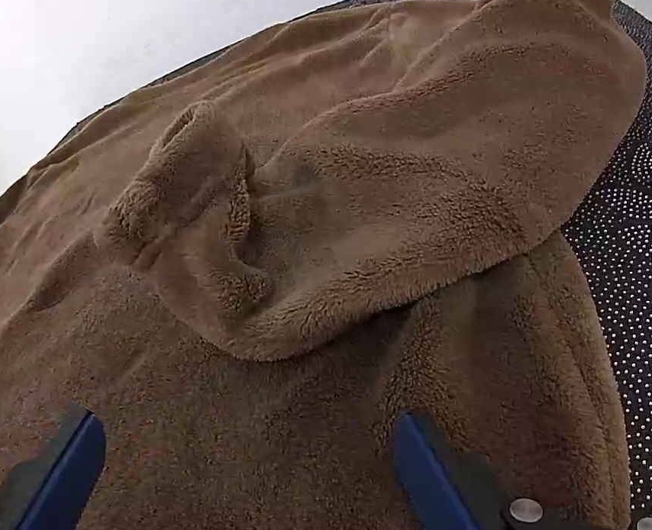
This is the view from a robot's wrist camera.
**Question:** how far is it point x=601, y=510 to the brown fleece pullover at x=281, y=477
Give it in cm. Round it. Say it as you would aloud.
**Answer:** Ten centimetres

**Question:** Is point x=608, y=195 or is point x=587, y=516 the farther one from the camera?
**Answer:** Point x=608, y=195

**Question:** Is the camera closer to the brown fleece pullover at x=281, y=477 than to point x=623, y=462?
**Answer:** No

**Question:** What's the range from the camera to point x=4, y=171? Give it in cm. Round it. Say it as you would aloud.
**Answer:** Eighty-three centimetres

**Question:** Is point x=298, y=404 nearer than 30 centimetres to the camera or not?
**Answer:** Yes

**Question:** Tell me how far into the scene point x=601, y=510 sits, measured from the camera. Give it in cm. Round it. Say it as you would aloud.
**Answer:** Nine centimetres

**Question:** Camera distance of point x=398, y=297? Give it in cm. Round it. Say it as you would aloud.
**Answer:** Fifteen centimetres

